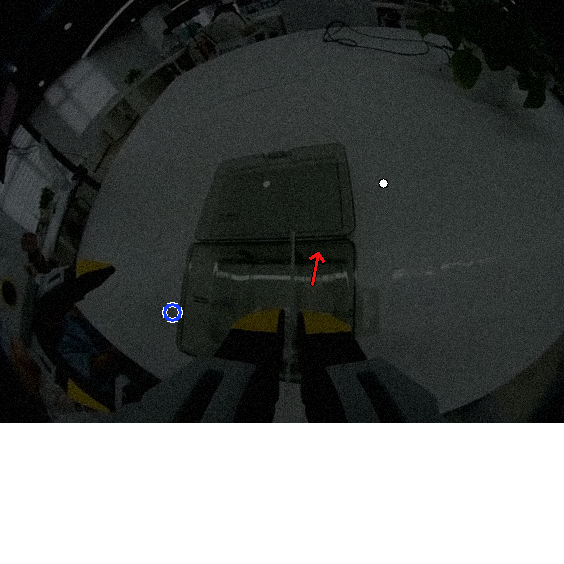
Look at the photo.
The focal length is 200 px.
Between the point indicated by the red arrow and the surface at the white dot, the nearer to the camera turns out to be the point indicated by the red arrow.
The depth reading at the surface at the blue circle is 21.3 cm.
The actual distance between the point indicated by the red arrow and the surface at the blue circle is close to 20.3 cm.
